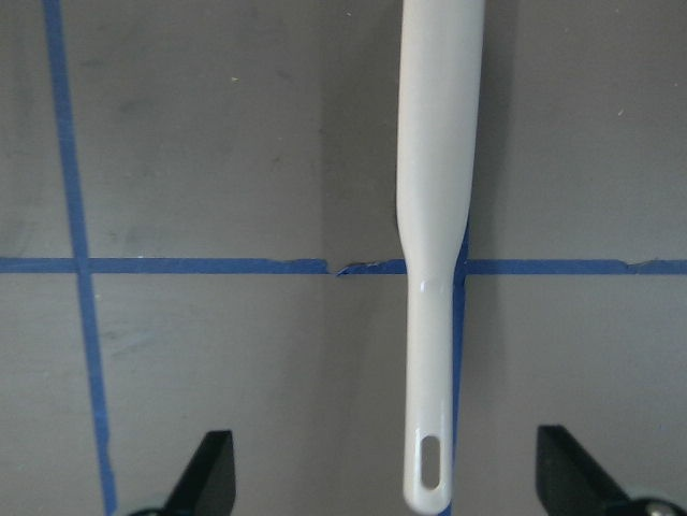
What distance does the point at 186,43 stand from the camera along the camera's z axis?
0.333 meters

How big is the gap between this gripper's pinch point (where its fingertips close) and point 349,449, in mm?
279

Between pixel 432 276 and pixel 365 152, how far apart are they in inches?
4.26

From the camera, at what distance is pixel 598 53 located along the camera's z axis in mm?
329

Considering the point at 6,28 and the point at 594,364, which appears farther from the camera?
the point at 594,364

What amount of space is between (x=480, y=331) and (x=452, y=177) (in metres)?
0.143

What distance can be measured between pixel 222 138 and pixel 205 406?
213 millimetres

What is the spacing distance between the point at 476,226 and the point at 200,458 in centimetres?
27.9

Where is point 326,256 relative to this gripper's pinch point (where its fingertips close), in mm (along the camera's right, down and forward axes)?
(-28, -59, 211)

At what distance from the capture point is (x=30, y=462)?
0.413 meters

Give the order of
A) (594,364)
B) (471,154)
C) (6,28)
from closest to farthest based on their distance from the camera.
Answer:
1. (471,154)
2. (6,28)
3. (594,364)

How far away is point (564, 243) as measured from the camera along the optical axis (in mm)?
366

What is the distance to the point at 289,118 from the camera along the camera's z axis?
34.6 cm

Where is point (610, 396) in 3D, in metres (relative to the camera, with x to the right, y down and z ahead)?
(0.208, 0.113, 0.396)

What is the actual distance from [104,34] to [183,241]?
147 millimetres

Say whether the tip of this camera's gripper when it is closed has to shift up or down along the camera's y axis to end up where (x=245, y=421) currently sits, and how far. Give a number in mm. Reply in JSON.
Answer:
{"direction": "down", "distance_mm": 76}

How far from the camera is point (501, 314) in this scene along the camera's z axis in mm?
374

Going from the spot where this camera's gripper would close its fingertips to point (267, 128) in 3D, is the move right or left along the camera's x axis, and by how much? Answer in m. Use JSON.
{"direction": "left", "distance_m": 0.068}

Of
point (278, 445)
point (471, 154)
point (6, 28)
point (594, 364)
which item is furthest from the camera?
point (278, 445)

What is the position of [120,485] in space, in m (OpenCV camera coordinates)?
(-0.194, 0.195, 0.419)

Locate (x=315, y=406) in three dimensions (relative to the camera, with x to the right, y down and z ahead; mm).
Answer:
(-29, 124, 405)

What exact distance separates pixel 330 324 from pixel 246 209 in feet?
0.356

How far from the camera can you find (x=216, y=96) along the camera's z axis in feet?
1.119

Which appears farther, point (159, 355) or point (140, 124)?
point (159, 355)

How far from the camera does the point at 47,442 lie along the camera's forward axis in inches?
16.05

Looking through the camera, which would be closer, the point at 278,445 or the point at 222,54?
the point at 222,54

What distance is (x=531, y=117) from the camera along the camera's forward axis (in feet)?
1.099
